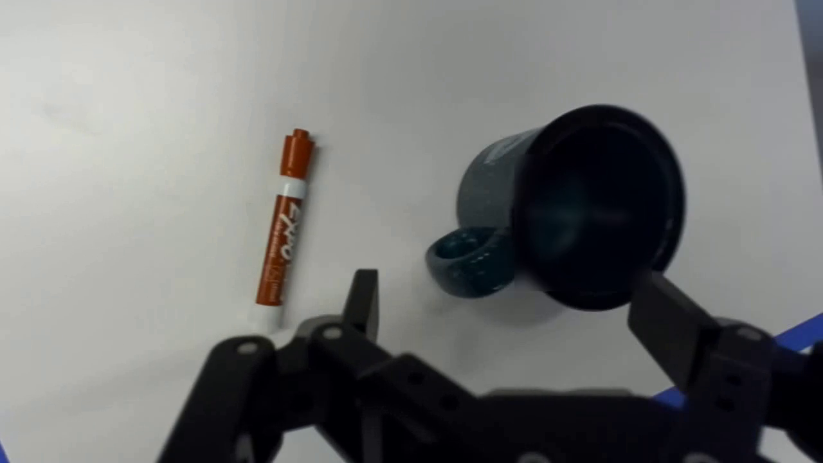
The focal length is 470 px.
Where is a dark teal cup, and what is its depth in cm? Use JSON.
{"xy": [573, 190], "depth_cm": 30.0}
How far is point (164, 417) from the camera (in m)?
0.278
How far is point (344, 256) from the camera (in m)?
0.298
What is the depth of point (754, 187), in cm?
37.8
